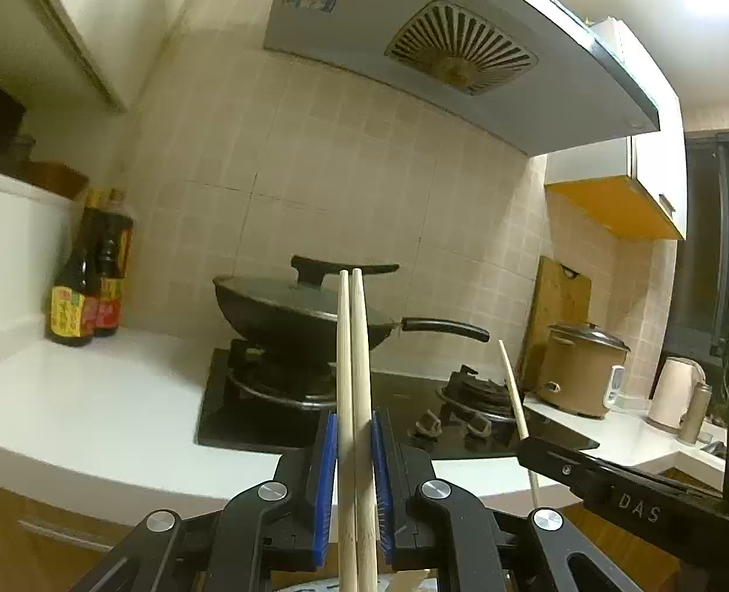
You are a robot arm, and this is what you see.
How far does the camera sit from pixel (302,39) in cm?
Answer:
73.2
How far does the camera sit from pixel (629,554) in cm?
Answer:
62.5
How far does the camera sit from pixel (501,248) in cm?
Answer:
106.1
How far does the camera sit from pixel (539,538) in cm?
Answer:
5.7
